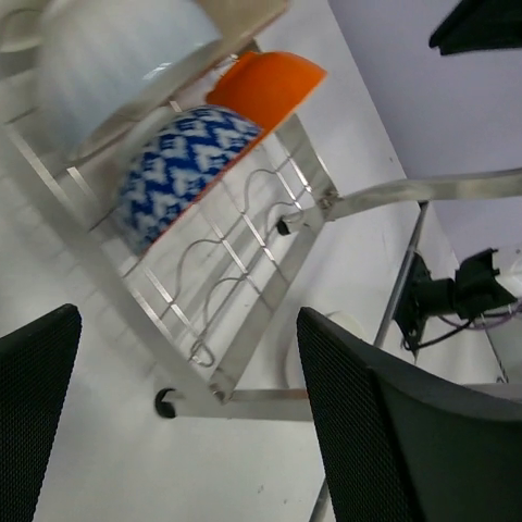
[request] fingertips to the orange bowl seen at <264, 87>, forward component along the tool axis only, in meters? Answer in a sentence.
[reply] The approach depth from the fingertips to the orange bowl seen at <264, 87> is about 0.214 m.
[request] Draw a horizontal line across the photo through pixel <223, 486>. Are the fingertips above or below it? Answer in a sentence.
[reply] The fingertips appear above pixel <223, 486> in the photo.
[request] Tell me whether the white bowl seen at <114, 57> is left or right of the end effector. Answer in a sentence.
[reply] The lateral correction needed for the white bowl seen at <114, 57> is to the left.
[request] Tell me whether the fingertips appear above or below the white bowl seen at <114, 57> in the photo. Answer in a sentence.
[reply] In the photo, the fingertips are below the white bowl seen at <114, 57>.
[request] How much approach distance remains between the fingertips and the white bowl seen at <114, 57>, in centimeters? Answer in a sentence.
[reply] For the fingertips to be even with the white bowl seen at <114, 57>, the arm must advance 11.7 cm.
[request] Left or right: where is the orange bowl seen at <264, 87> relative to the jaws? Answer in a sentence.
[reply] With respect to the fingers, the orange bowl seen at <264, 87> is located on the right.
